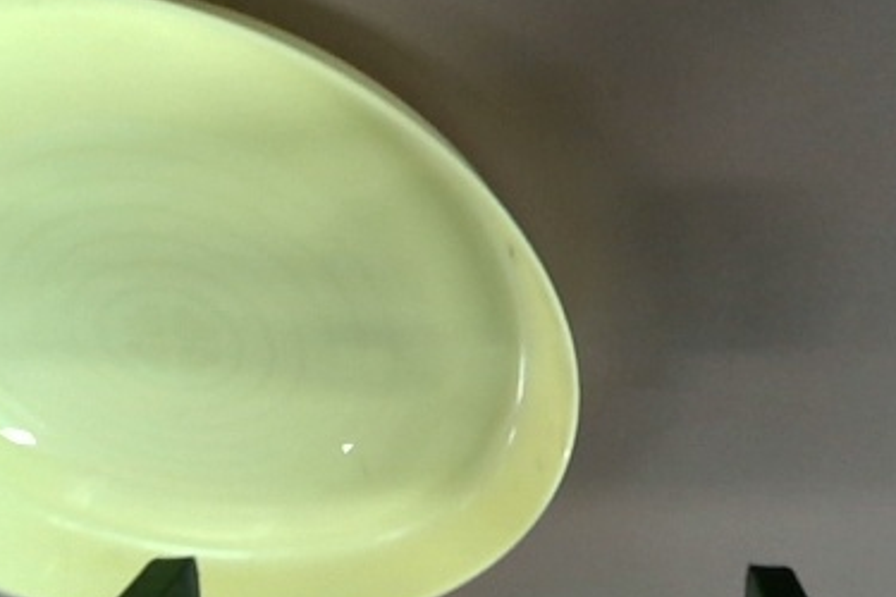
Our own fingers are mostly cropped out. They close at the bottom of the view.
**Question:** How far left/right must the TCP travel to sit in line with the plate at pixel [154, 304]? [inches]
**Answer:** Should be 2.9 in to the left.

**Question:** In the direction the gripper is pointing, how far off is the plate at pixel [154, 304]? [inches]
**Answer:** 1.8 in more.

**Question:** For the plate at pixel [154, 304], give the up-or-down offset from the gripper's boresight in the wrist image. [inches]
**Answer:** Should be 1.7 in up.

